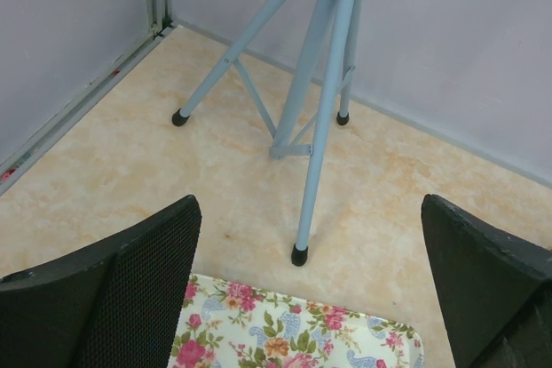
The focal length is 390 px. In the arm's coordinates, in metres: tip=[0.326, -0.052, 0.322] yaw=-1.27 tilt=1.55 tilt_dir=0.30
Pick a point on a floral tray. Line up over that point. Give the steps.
Floral tray: pixel (248, 327)
Where the gripper would land: (223, 361)
Error right in the picture ≈ 0.020 m
Error up in the picture ≈ 0.033 m
Picture right, in the arm's axes = (cos(yaw), sin(yaw)) = (cos(-1.27), sin(-1.27)) = (0.296, -0.955)
Picture up, in the arm's axes = (-sin(yaw), cos(yaw)) = (0.955, 0.296)
Move = error right × picture right + error up × picture up = 0.020 × (0.296, -0.955) + 0.033 × (0.955, 0.296) = (0.037, -0.009) m
Target = tip + move = (0.326, -0.052) + (0.037, -0.009) = (0.363, -0.061) m
Distance to move = √(0.037² + (-0.009)²) = 0.038 m
Lined up already (within 0.02 m)? 0.038 ≥ 0.02, so no
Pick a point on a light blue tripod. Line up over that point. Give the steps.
Light blue tripod: pixel (347, 1)
Where the gripper would land: (223, 361)
Error right in the picture ≈ 0.034 m
Error up in the picture ≈ 0.204 m
Picture right, in the arm's axes = (cos(yaw), sin(yaw)) = (cos(-1.27), sin(-1.27)) = (0.296, -0.955)
Picture up, in the arm's axes = (-sin(yaw), cos(yaw)) = (0.955, 0.296)
Move = error right × picture right + error up × picture up = 0.034 × (0.296, -0.955) + 0.204 × (0.955, 0.296) = (0.205, 0.028) m
Target = tip + move = (0.326, -0.052) + (0.205, 0.028) = (0.531, -0.024) m
Distance to move = √(0.205² + 0.028²) = 0.207 m
Lined up already (within 0.02 m)? 0.207 ≥ 0.02, so no
